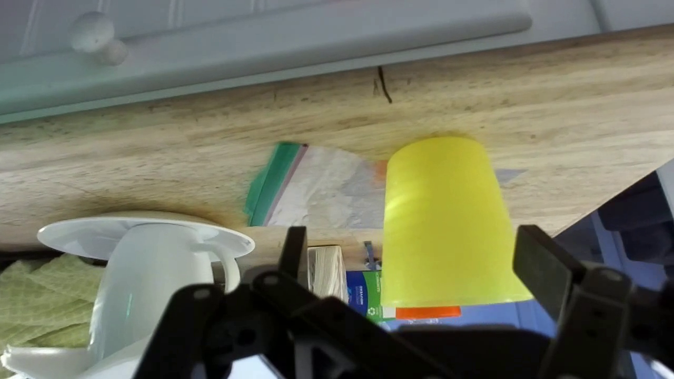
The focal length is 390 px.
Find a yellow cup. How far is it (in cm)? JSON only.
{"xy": [447, 226], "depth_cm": 18.4}
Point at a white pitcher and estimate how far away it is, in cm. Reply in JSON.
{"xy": [152, 268], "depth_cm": 29.9}
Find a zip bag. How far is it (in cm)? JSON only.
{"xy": [332, 185], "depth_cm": 27.2}
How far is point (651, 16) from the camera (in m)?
0.174
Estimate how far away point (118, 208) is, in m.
0.294
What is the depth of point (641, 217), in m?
2.243
